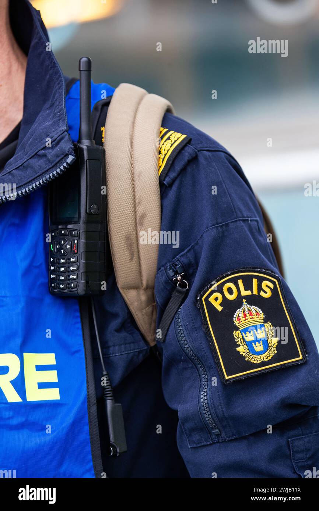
Calculate the distance from the padded shoulder strap @ [135, 196] to the handheld radio @ [79, 212]. Give it in millimeters. No need to be exact. Answer: 54
21 mm of clearance, enough for the handheld radio? (Y/N) Answer: N
The black cable connector: how wide? Give it in millimeters. No need to be exact. Answer: 14
I'm curious how wide the polis shoulder patch @ [249, 324] is. Give it in millimeters. No need to be exact. Answer: 76
